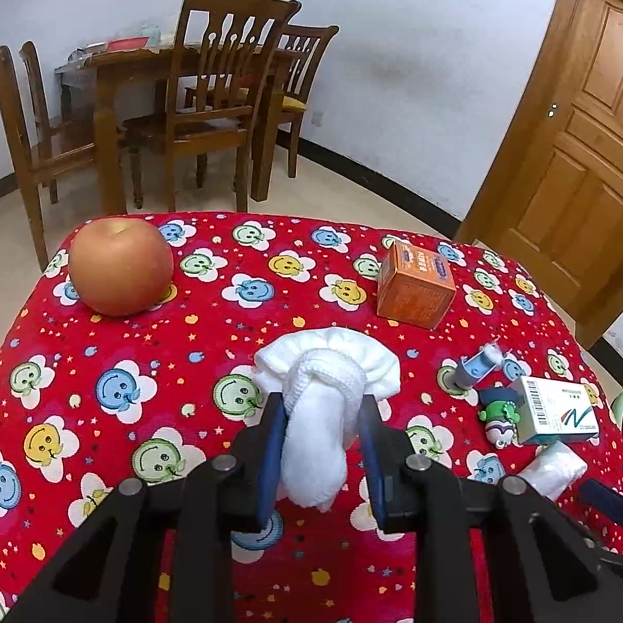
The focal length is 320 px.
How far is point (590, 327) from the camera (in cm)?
123.2
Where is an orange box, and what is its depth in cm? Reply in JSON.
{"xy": [417, 288], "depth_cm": 21.6}
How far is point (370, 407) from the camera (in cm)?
10.7
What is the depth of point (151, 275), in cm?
18.1
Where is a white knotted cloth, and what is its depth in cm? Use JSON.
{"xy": [322, 370], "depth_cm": 11.2}
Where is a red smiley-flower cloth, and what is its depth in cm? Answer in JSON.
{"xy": [89, 402], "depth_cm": 14.1}
